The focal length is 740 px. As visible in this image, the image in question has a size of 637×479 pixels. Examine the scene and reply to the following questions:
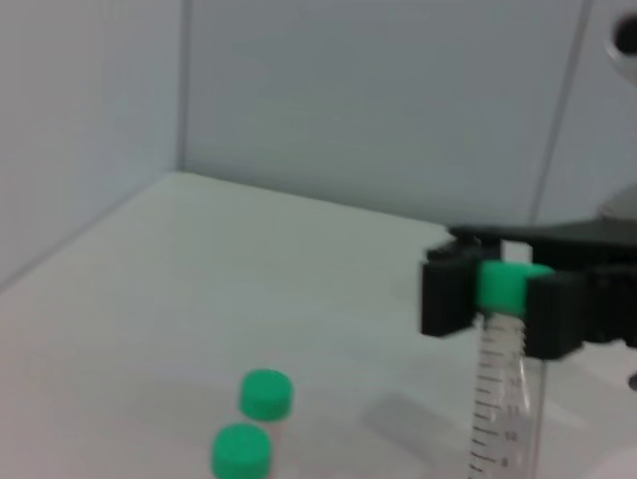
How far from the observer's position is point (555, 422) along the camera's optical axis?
1.618 feet

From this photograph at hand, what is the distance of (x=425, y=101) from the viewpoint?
744mm

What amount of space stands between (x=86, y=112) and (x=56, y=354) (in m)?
0.20

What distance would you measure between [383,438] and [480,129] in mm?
400

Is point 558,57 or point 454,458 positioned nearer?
point 454,458

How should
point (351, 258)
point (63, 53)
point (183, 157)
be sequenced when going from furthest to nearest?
point (183, 157) → point (351, 258) → point (63, 53)

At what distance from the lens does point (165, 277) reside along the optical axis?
0.58 meters

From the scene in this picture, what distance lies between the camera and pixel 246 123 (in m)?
0.78

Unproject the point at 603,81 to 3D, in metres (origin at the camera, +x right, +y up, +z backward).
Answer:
(0.272, 0.151, -0.717)

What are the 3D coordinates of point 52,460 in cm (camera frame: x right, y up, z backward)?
(-14.0, -11.6, -38.8)

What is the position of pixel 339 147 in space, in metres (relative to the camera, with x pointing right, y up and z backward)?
(0.022, 0.097, -0.774)

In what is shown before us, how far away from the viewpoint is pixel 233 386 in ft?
1.54

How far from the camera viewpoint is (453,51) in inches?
28.41

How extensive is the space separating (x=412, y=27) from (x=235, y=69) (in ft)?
0.59

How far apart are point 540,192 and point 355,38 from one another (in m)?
0.25

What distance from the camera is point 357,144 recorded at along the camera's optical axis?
77.0 centimetres

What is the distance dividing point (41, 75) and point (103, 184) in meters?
0.15

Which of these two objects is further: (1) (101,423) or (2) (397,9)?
(2) (397,9)

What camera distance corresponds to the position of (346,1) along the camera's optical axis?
71.3cm

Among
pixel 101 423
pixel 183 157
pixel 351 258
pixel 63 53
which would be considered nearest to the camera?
pixel 101 423

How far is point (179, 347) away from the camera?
19.62 inches

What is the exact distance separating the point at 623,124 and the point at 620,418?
1.102 ft

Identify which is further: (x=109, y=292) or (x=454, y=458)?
(x=109, y=292)
